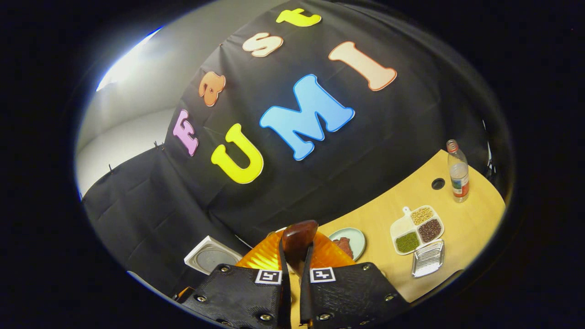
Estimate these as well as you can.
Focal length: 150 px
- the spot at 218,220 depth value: 94.1 cm
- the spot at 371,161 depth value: 57.4 cm
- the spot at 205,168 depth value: 81.2 cm
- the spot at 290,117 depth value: 61.1 cm
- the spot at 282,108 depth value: 60.4 cm
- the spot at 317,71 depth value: 50.3 cm
